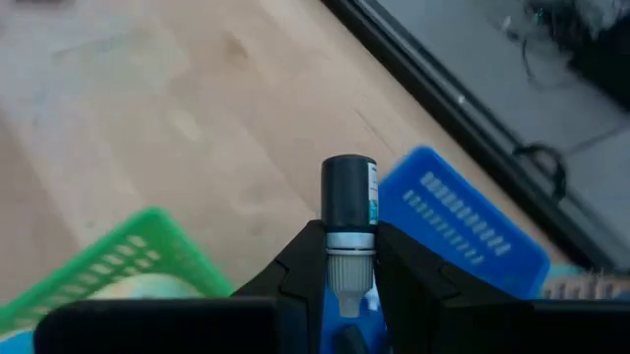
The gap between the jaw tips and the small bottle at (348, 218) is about 1.5 centimeters.
